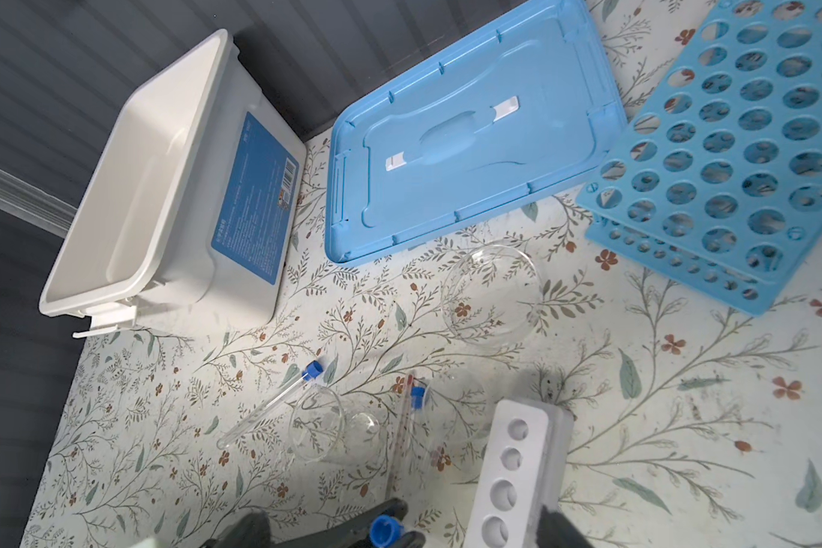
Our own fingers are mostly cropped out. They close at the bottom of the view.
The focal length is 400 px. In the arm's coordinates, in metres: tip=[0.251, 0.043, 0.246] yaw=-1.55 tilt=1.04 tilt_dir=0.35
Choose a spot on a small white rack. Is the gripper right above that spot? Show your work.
Small white rack: at (508, 512)
Spot straight below the gripper: (569, 530)
Gap right in the image ≈ -0.028 m
Gap up in the image ≈ 0.010 m
Image right, in the arm's axes = (cos(yaw), sin(yaw)) = (cos(-1.55), sin(-1.55)) = (0.021, -1.000)
Image up, in the arm's axes = (-sin(yaw), cos(yaw)) = (1.000, 0.021)
Move = gap right × image right + gap up × image up = -0.028 × (0.021, -1.000) + 0.010 × (1.000, 0.021) = (0.009, 0.028) m
New position = tip + move = (0.251, 0.043) + (0.009, 0.028) = (0.260, 0.071) m
Length of the move = √(0.009² + 0.028²) = 0.029 m
Lined up (within 0.02 m)? 0.029 ≥ 0.02, so no
